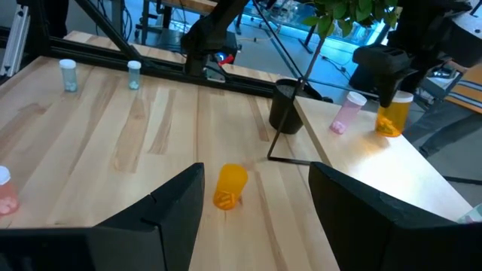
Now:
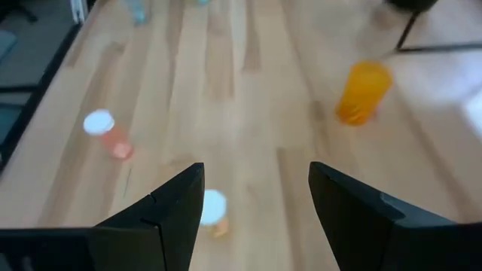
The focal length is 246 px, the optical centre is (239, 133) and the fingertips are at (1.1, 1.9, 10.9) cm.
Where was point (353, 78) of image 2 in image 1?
[223, 174]
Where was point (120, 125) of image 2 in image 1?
[14, 181]
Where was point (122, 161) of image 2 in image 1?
[1, 216]
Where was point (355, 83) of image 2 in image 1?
[225, 177]
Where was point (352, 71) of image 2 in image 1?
[222, 169]
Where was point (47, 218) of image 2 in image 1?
out of view
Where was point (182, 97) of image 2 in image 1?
[87, 165]
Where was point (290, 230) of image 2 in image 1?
out of view
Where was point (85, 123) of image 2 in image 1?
out of view
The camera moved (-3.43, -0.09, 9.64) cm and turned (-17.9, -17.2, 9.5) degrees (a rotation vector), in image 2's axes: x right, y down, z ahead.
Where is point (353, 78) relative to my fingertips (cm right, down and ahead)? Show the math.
In image 1: (223, 174)
Lens distortion: small
Corrected for the turn = (223, 174) rotated by (17.9, 17.2, -9.5) degrees = (299, 92)
Disparity in x = 299 - 353 = -54 px
Pixels from centre = 299 - 239 = 60 px
Depth = (focal length * move right - pixels from centre * move ahead) / disparity = (246 * (-3.43) - 60 * 9.64) / (-54) = (-843.78 - 578.4) / (-54) = -1422.18 / (-54) = 26.3 cm
Right of the camera = (x - centre x) * depth / focal length = (353 - 239) * 26.3 / 246 = 12.2 cm
Down from the camera = (y - centre y) * depth / focal length = (78 - 133) * 26.3 / 246 = -5.9 cm
From the fingertips = (right, down, depth) - fingertips = (12.2, -5.9, 26.3) - (1.1, 1.9, 10.9) = (11.1, -7.8, 15.4) cm
Between the fingers? no
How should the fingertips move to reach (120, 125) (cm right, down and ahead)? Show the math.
In image 1: (14, 181)
Lens distortion: small
Corrected for the turn = (14, 181) rotated by (17.9, 17.2, -9.5) degrees = (129, 125)
Disparity in x = 129 - 120 = 9 px, too small to triangulate
Depth ≈ 31.2 cm
Right of the camera = (x - centre x) * depth / focal length = (120 - 239) * 31.2 / 246 = -15.1 cm
Down from the camera = (y - centre y) * depth / focal length = (125 - 133) * 31.2 / 246 = -1.0 cm
From the fingertips = (right, down, depth) - fingertips = (-15.1, -1.0, 31.2) - (1.1, 1.9, 10.9) = (-16.2, -2.9, 20.3) cm
Between the fingers? no
